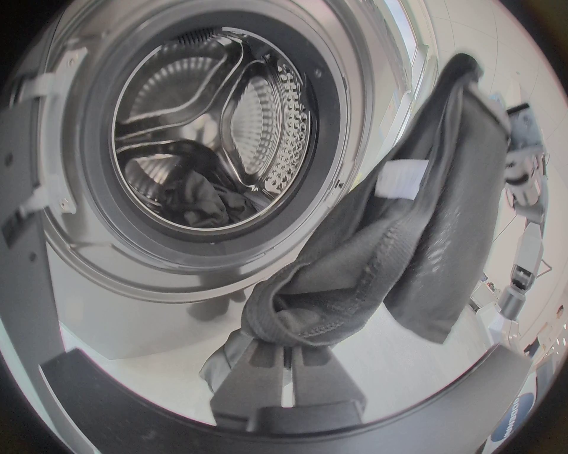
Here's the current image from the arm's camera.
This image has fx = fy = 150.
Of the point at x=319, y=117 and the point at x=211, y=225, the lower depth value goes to the point at x=319, y=117.
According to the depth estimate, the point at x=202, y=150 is 13.3 inches from the camera.
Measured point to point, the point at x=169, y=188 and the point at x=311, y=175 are 11.0 inches apart.
